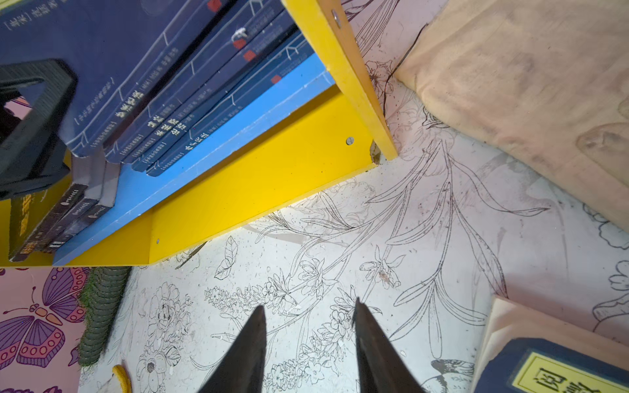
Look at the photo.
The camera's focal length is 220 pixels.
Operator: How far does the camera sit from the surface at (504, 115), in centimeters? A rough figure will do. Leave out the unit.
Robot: 19
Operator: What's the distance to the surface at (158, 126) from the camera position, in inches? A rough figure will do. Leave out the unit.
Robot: 6
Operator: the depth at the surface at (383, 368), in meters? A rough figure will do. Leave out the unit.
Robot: 0.06
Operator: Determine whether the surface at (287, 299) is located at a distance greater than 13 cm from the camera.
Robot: yep
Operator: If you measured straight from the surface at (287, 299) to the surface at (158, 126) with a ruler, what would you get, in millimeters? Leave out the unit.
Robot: 216
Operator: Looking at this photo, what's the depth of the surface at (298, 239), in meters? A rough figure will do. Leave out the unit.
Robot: 0.28
